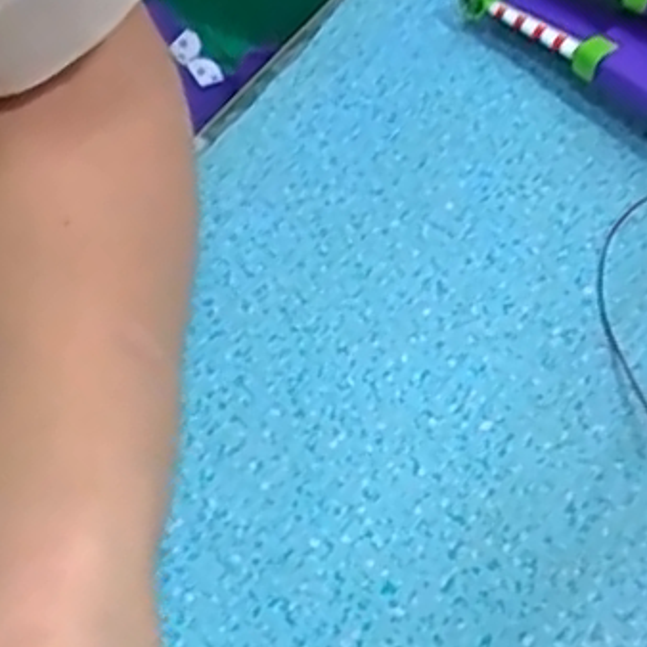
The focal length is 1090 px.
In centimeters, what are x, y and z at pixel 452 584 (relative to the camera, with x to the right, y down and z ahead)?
(3.1, 6.3, 26.3)

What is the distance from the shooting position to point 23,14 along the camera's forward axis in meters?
0.245

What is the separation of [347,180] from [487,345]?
8.2cm

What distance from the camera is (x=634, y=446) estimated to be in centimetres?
27.8

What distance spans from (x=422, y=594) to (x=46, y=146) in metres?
0.140

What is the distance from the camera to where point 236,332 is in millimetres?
322

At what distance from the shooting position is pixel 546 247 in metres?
0.326

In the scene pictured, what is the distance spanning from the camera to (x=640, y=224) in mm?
327

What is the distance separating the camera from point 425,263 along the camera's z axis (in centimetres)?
32.7

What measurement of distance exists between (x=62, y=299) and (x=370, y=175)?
14.9cm

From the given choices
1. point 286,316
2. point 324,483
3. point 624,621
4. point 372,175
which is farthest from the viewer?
point 372,175

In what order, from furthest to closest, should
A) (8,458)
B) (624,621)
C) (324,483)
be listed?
(324,483) > (624,621) > (8,458)

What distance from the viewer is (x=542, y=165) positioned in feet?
1.140

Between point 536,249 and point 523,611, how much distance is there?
0.116m

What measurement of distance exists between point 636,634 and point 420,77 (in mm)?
212

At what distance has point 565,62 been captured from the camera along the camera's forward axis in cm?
36.3

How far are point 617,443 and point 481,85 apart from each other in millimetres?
150

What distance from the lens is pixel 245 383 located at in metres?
0.309

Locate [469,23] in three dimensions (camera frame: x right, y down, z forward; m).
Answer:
(0.054, -0.110, 0.396)

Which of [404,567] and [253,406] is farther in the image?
[253,406]

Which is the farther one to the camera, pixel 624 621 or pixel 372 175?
pixel 372 175

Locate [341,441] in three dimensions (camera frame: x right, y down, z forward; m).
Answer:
(0.005, 0.032, 0.294)
